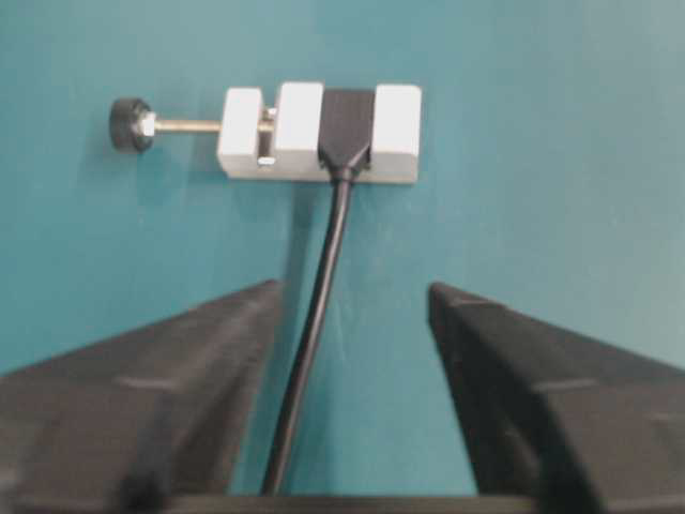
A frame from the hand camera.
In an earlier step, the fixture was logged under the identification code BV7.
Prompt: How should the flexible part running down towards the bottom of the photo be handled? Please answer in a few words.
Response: Gently, without sharp bends or pulling.

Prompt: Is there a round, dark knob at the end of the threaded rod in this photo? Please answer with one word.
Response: Yes

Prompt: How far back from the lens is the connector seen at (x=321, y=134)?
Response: 218 millimetres.

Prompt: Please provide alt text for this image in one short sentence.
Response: A pale clamp holds a black cable end above a teal surface, with two dark gripper fingers in the foreground.

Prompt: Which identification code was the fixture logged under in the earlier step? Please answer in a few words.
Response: Identification code BV7

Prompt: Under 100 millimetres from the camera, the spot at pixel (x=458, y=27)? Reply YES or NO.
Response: NO.

